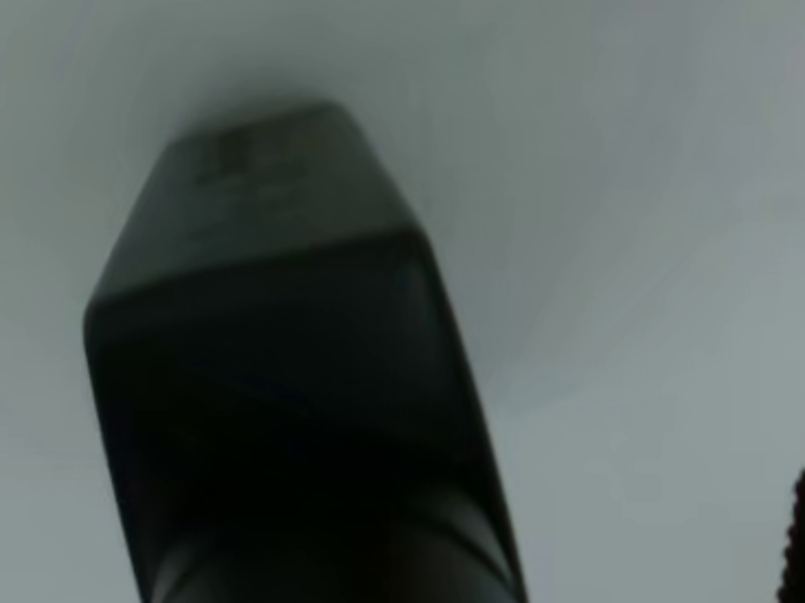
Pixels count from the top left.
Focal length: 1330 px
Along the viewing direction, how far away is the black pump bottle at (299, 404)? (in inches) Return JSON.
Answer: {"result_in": 4.6}
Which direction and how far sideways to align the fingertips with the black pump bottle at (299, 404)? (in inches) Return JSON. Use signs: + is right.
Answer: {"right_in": -0.2}
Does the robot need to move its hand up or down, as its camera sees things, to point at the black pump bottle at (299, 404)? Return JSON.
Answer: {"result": "up"}
